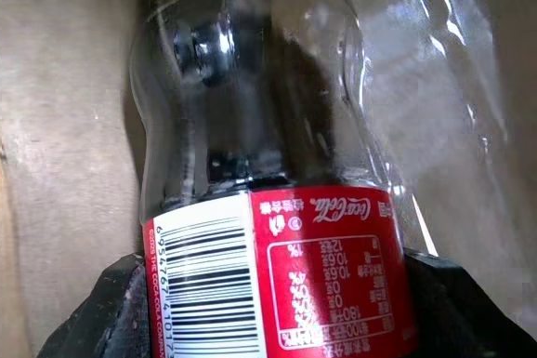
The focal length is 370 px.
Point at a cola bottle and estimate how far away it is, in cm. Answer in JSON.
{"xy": [283, 339], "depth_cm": 6.5}
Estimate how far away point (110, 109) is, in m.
0.117
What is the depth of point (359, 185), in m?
0.077
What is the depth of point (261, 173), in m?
0.074
